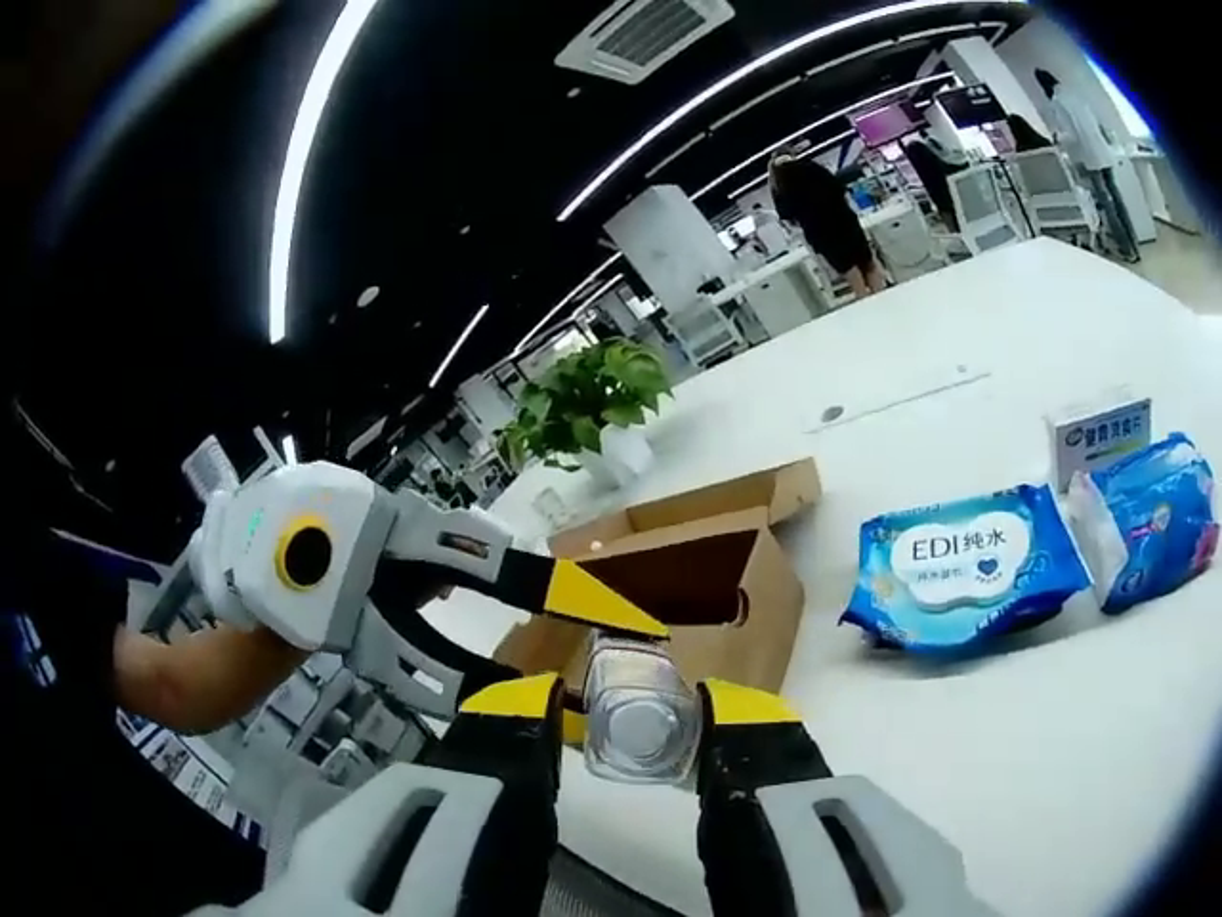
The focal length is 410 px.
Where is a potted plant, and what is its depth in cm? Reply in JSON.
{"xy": [583, 411], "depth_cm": 75.6}
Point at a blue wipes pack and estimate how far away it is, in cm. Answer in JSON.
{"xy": [965, 572], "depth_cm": 19.4}
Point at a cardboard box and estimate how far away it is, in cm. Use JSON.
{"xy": [697, 558], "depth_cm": 35.3}
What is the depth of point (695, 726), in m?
0.089
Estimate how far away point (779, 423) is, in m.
0.625
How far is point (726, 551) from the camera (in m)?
0.328
